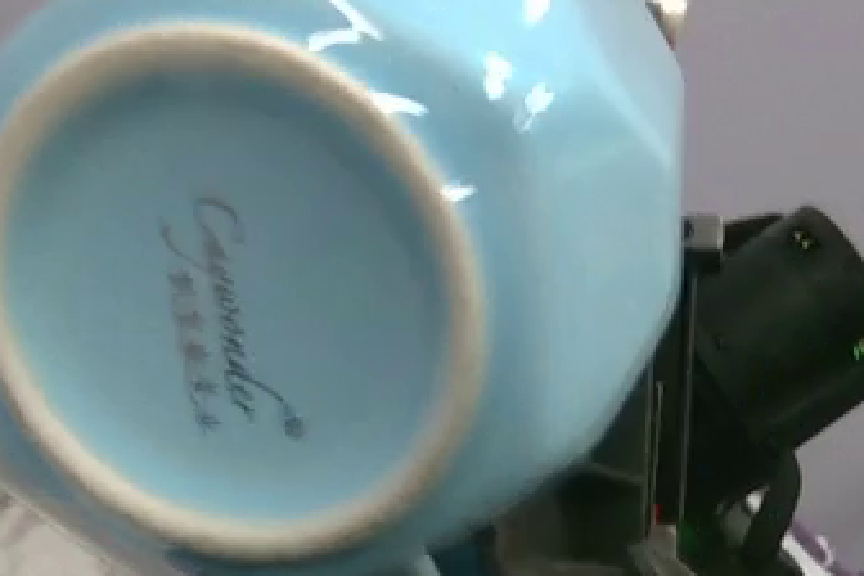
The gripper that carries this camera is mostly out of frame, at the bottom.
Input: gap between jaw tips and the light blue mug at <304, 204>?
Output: roughly 8.0 cm
